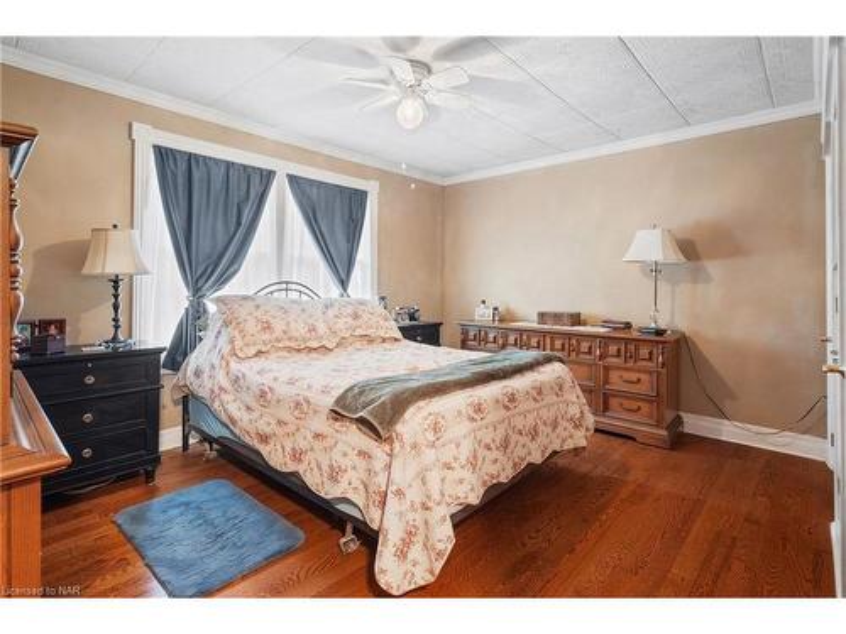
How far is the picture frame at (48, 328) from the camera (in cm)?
248.8
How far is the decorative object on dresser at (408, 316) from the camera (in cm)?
472.3
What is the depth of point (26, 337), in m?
2.453
